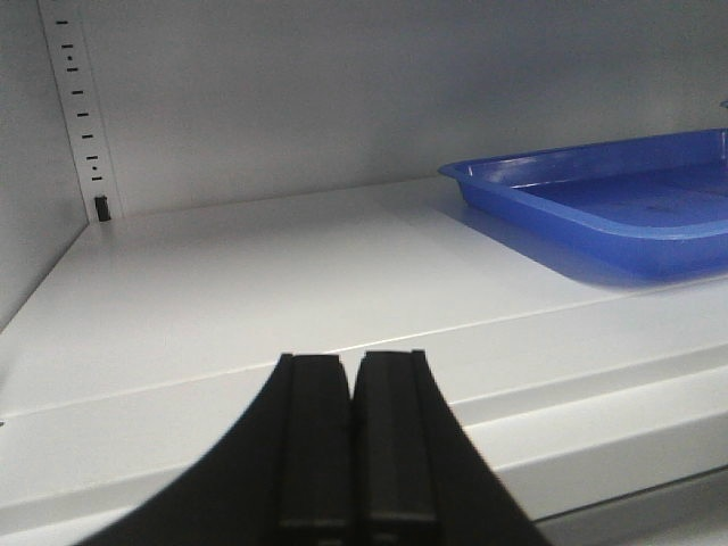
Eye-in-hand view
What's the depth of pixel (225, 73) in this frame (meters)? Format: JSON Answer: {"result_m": 0.540}
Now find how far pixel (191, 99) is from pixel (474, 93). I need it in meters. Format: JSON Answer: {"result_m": 0.298}
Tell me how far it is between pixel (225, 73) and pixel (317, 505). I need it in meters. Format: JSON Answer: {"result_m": 0.523}
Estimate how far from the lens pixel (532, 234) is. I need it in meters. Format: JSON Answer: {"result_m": 0.379}
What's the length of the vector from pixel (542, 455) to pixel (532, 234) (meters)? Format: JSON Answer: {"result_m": 0.219}
